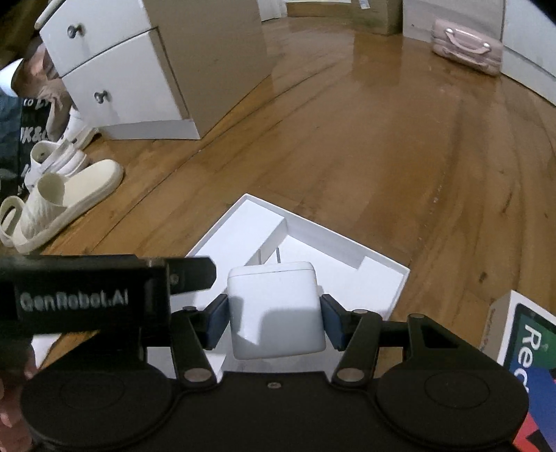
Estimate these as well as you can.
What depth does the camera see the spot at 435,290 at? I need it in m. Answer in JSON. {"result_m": 0.202}
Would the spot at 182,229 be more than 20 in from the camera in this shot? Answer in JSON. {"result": false}
